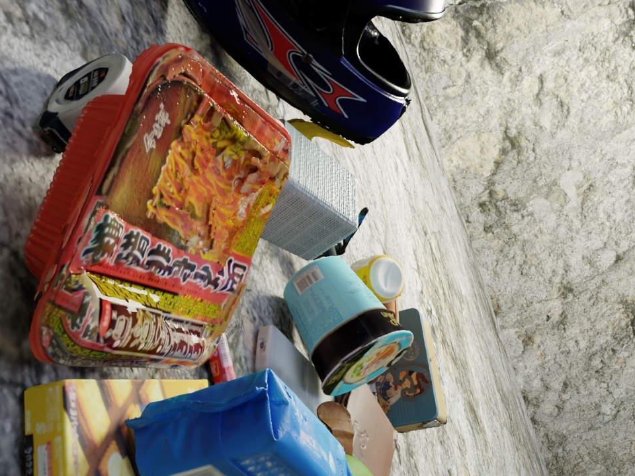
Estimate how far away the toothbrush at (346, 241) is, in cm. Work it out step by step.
Edges: (368, 209), (336, 254)
Physical size across the line of sight ≈ 7.2 cm
Size in the image = sqrt((368 - 336)^2 + (254 - 209)^2) = 55 px
Focal length ≈ 610 px
Distance = focal length * physical size / size in the image = 610 * 7.2 / 55 = 79.9 cm
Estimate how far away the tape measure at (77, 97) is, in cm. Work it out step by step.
Edges: (39, 137), (125, 56)
Physical size across the line of sight ≈ 7.9 cm
Size in the image = sqrt((125 - 39)^2 + (137 - 56)^2) = 118 px
Distance = focal length * physical size / size in the image = 610 * 7.9 / 118 = 40.8 cm
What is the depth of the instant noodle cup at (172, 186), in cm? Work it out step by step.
Edges: (193, 50), (63, 365)
Physical size across the line of sight ≈ 21.7 cm
Size in the image = sqrt((193 - 63)^2 + (365 - 50)^2) = 341 px
Distance = focal length * physical size / size in the image = 610 * 21.7 / 341 = 38.8 cm
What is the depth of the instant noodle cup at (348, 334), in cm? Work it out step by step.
Edges: (293, 275), (380, 375)
Physical size across the line of sight ≈ 14.1 cm
Size in the image = sqrt((380 - 293)^2 + (375 - 275)^2) = 133 px
Distance = focal length * physical size / size in the image = 610 * 14.1 / 133 = 64.7 cm
